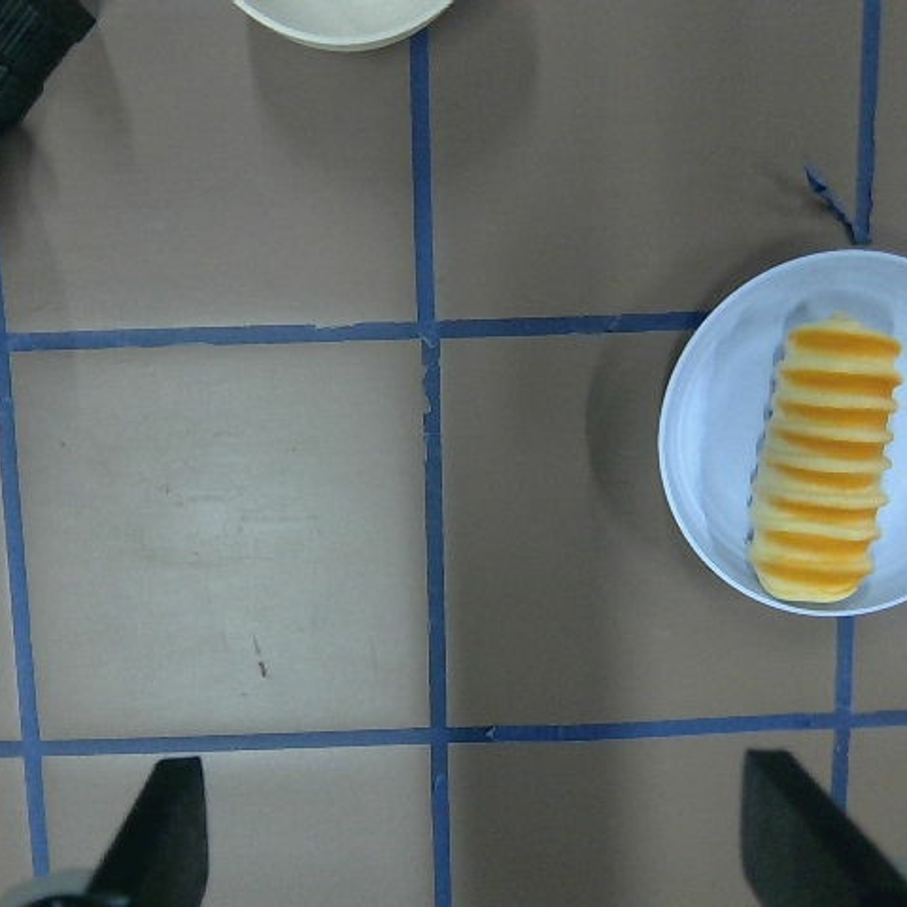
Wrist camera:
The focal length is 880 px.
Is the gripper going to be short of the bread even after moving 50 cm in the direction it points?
no

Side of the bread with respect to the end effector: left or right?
right

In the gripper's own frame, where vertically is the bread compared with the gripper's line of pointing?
up by 0.8 cm

